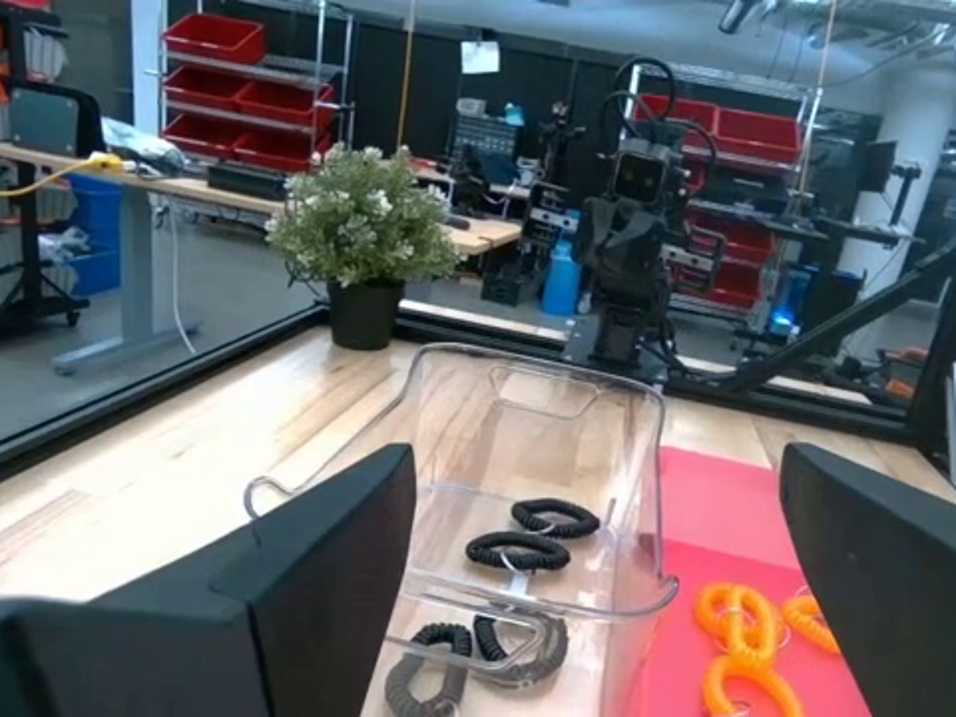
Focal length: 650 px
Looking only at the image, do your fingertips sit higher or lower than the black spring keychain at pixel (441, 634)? Higher
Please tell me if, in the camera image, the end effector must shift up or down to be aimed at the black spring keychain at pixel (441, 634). down
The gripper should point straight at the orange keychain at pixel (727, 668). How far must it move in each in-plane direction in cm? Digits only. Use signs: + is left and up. -8.8, -21.6
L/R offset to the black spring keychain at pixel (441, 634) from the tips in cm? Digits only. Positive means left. 6.6
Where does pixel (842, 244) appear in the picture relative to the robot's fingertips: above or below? Above
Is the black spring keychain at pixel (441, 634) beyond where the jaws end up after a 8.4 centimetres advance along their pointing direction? Yes
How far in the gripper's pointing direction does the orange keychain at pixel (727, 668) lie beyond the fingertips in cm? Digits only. 17.3
